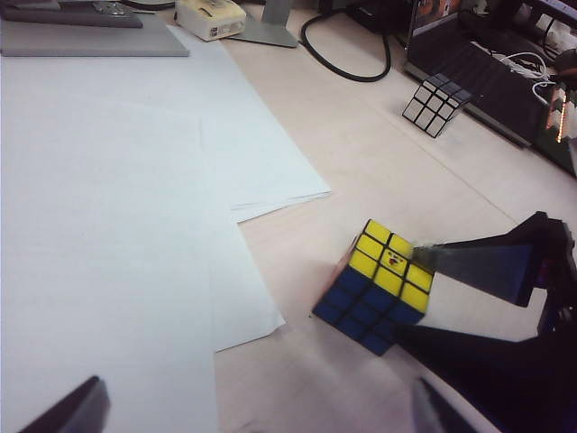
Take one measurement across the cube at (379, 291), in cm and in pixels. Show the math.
Real size ~ 7.7 cm
Endpoints: (351, 337), (410, 244)
Apparent size = sqrt((410 - 351)**2 + (337 - 244)**2) = 110 px
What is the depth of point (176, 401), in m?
0.221
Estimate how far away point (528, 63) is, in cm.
104.6
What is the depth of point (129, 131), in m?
0.349
